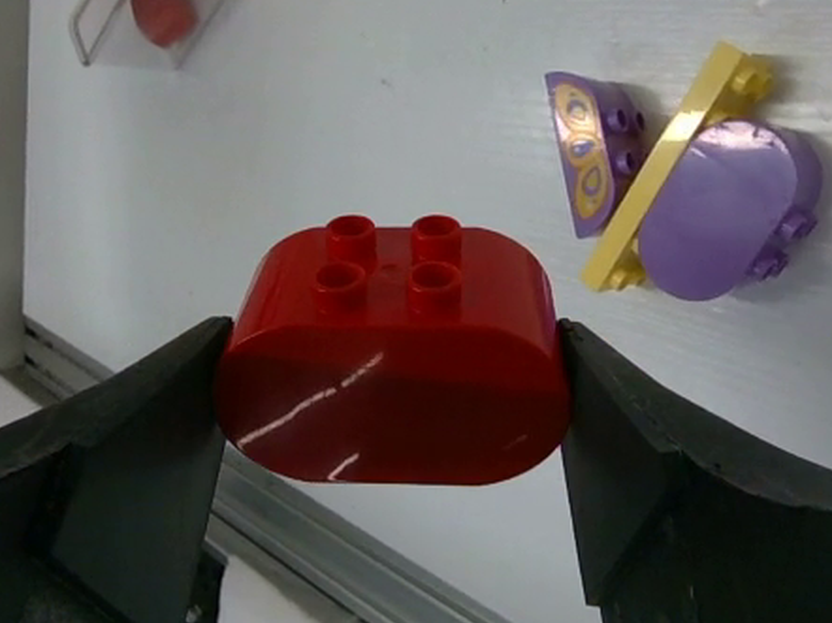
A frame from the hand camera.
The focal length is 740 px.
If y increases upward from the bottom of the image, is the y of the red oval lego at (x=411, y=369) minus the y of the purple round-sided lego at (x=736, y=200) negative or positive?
negative

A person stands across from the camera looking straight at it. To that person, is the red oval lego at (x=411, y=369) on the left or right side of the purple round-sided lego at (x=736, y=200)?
right

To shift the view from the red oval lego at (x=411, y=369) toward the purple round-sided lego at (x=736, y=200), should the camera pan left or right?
right

